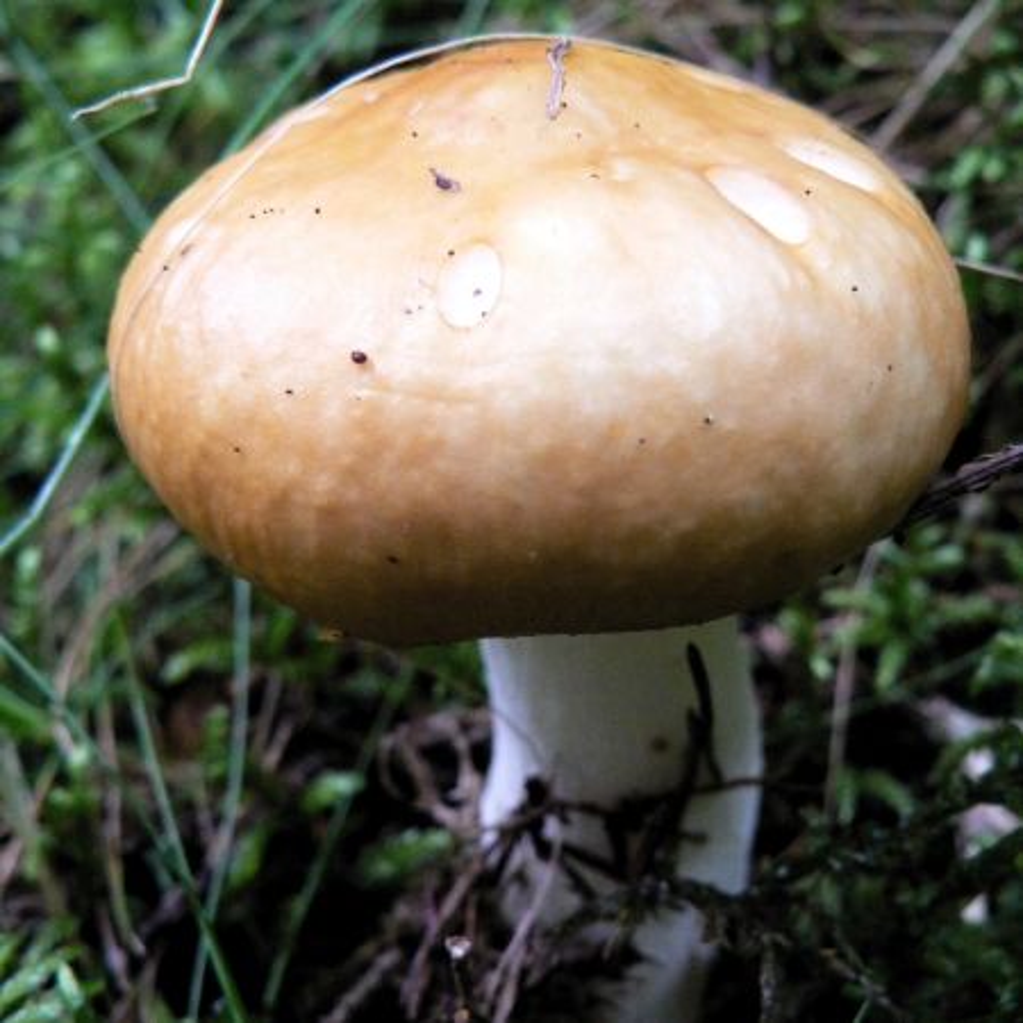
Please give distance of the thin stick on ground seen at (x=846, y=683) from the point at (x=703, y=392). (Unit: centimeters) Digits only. 9.6
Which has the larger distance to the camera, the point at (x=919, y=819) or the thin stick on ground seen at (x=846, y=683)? thin stick on ground seen at (x=846, y=683)
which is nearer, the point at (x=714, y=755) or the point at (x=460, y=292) point at (x=460, y=292)
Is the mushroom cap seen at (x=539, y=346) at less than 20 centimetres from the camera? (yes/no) yes
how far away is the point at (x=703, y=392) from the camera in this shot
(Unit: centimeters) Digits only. 14.7
